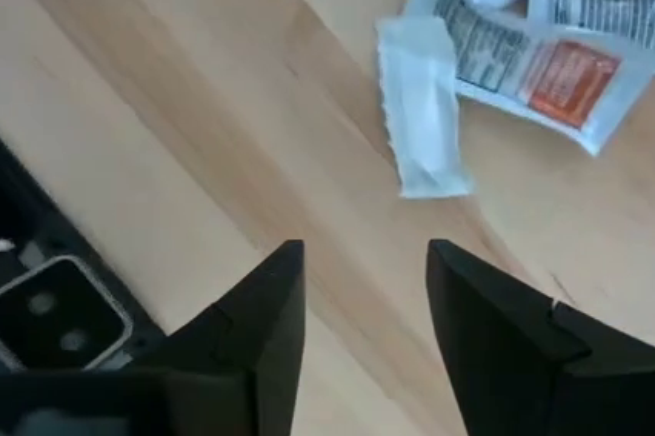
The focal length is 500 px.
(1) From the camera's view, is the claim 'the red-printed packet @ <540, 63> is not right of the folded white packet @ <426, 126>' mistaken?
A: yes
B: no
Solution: A
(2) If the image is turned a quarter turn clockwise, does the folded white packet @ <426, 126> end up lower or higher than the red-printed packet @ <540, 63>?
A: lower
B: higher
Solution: B
